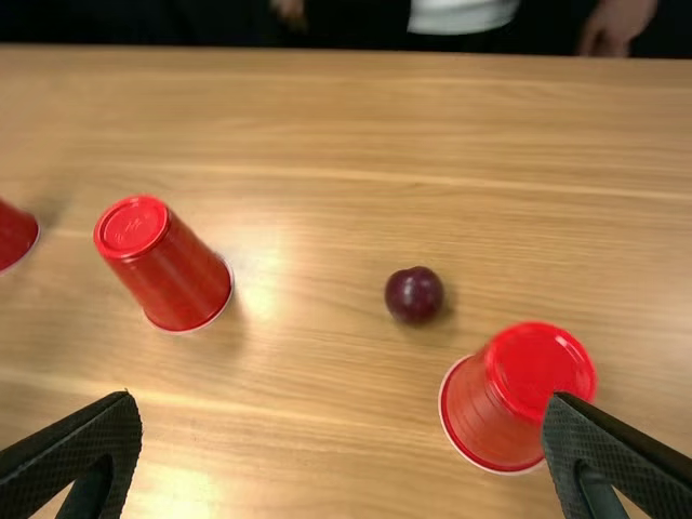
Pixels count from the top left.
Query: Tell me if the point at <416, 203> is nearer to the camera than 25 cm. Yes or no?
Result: no
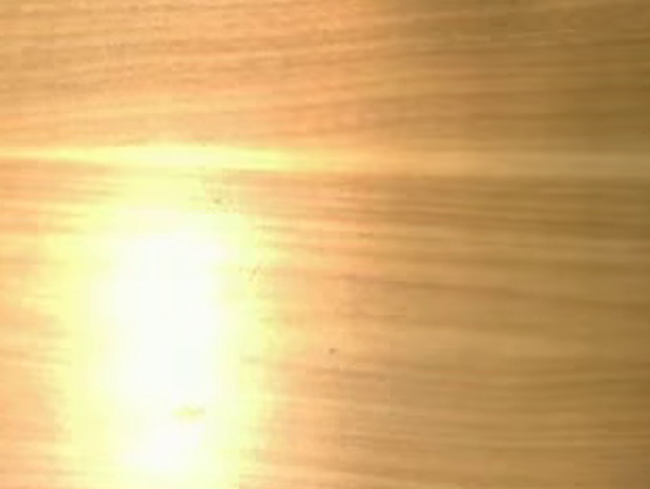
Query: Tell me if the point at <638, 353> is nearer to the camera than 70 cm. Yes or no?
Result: yes
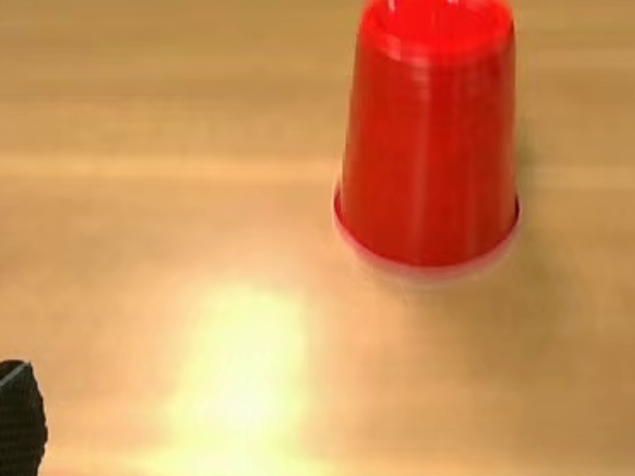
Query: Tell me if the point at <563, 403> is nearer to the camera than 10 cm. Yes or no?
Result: no
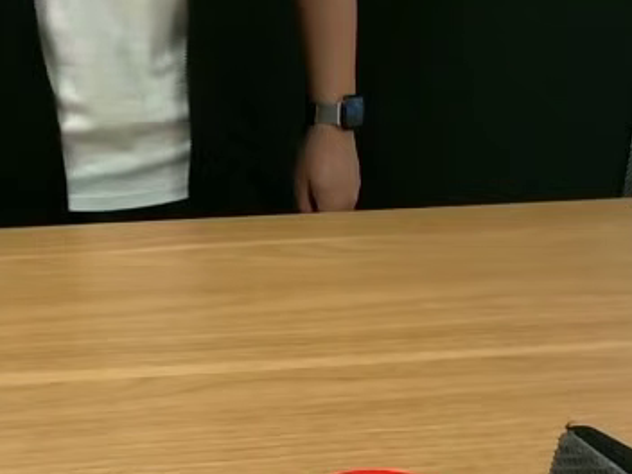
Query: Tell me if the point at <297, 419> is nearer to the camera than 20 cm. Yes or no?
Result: no
